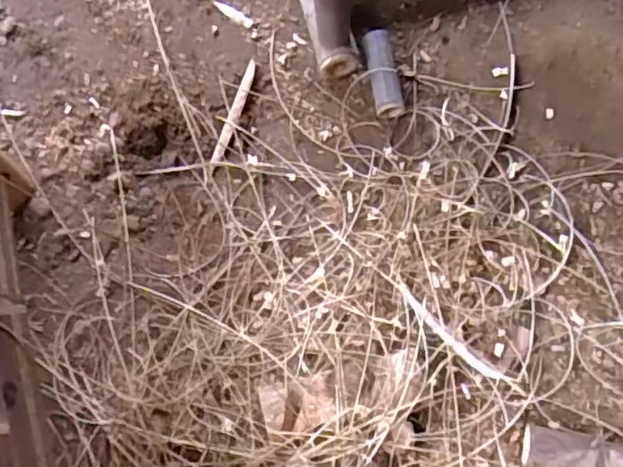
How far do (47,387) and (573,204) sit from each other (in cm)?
105.0

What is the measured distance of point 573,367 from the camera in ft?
3.822

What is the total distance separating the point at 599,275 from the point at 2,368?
106.3 cm

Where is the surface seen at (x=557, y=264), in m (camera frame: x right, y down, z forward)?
(0.478, 0.060, 1.219)

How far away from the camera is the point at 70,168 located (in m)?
1.304

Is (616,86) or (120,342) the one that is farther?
(616,86)

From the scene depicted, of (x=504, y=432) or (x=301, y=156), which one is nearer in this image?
(x=504, y=432)

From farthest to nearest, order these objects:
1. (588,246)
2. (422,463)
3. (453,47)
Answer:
(453,47) → (588,246) → (422,463)

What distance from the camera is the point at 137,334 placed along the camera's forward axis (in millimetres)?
1202

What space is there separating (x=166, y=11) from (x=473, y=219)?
78.4 centimetres

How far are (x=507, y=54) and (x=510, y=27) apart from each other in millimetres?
62

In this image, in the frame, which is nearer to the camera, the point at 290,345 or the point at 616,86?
the point at 290,345

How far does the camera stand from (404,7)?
54.45 inches

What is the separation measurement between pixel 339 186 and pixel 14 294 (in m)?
0.610

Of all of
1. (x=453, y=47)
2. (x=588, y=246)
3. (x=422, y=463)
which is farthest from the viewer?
(x=453, y=47)

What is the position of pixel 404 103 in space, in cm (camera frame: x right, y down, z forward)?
(19.2, -26.8, 131.7)

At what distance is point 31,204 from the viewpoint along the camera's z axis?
1.279 metres

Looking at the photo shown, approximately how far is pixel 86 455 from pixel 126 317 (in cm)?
24.6

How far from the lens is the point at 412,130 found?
51.59 inches

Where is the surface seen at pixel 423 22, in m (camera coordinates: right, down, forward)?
(0.242, -0.459, 1.380)

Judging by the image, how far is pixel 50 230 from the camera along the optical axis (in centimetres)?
126.9

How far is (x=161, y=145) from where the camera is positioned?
132.0cm

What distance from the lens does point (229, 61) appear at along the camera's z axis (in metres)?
1.367
